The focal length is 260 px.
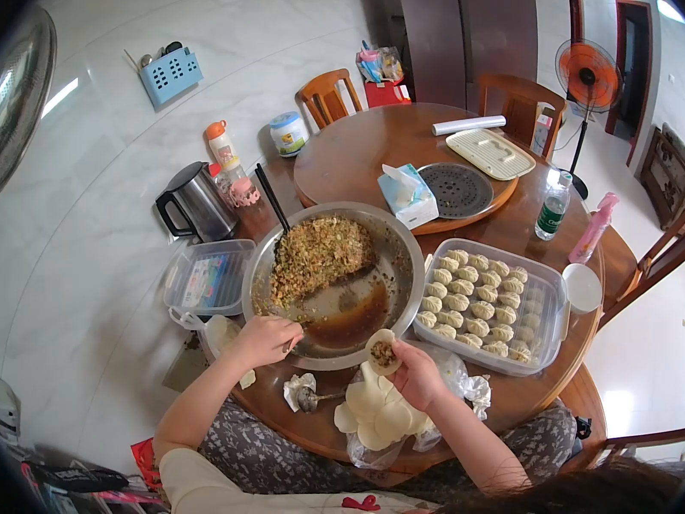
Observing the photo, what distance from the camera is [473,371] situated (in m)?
0.400

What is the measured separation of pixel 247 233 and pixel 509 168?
0.914 metres

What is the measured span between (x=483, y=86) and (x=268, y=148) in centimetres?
105.5

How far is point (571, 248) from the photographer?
0.510 metres

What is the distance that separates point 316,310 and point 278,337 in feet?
0.656

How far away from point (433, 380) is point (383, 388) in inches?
5.78

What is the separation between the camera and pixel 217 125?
2.513 feet

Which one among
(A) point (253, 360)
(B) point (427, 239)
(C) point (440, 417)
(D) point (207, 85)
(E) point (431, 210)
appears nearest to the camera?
(C) point (440, 417)

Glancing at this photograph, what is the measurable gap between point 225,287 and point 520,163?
90.7cm

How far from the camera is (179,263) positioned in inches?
27.25

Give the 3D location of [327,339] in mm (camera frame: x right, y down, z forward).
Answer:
(-30, 166, 513)

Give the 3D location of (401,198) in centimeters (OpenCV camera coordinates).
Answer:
(12.1, -12.0, 51.7)

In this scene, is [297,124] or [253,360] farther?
[297,124]

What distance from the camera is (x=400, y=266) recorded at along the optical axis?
1.737ft

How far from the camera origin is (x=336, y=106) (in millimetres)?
1333

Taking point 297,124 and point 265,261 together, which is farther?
point 297,124

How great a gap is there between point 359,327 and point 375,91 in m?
1.818

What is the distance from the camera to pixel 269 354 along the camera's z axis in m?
0.351

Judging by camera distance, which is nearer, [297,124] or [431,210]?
[431,210]

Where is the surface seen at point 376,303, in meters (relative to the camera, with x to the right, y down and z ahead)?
(0.070, 0.097, 0.535)

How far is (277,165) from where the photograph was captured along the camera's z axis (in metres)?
1.152

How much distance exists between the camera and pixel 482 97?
3.135 feet

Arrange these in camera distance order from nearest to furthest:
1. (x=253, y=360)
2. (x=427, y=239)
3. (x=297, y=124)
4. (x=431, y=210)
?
(x=253, y=360)
(x=431, y=210)
(x=427, y=239)
(x=297, y=124)
